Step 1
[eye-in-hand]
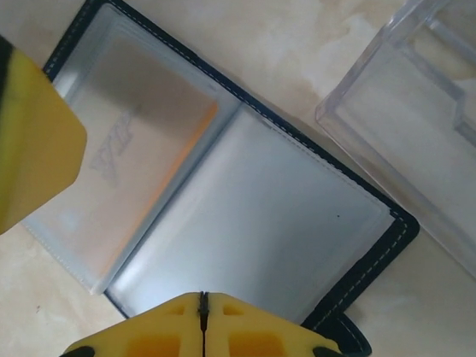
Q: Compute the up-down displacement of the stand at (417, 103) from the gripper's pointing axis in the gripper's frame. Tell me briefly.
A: Looks like 5 centimetres up.
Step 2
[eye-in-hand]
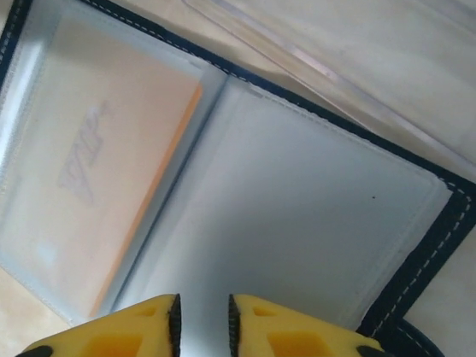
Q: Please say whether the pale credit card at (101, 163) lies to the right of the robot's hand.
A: nope
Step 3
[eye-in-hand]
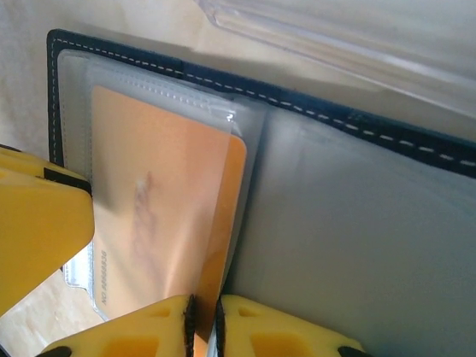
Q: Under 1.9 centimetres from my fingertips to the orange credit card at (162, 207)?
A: nope
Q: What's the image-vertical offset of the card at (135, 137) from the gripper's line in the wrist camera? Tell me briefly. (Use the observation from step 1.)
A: Estimate: 3 centimetres up.
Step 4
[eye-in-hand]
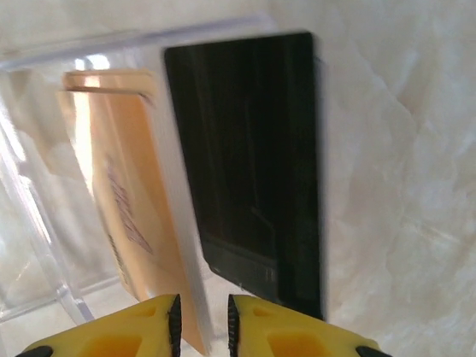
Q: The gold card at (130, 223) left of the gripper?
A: yep
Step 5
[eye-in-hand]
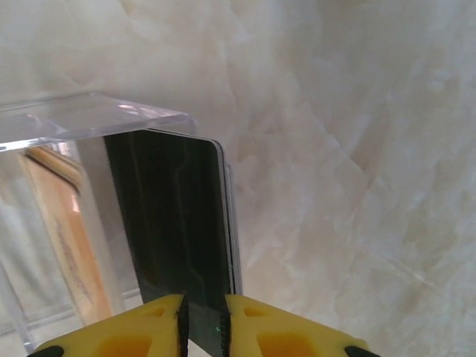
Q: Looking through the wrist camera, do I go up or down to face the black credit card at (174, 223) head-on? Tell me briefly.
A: Direction: up.
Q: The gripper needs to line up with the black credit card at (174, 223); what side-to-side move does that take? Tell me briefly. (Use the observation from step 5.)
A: Estimate: 1 centimetre to the left.
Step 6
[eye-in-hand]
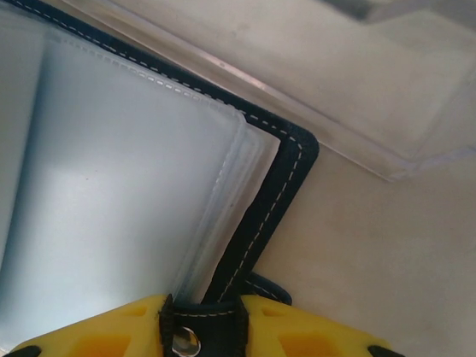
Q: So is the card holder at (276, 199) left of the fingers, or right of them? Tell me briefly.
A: right
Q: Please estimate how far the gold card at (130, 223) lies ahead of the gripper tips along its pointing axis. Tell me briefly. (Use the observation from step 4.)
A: 2 centimetres more.
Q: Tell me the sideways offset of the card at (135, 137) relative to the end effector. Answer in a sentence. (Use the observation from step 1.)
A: I'd say 3 centimetres to the left.
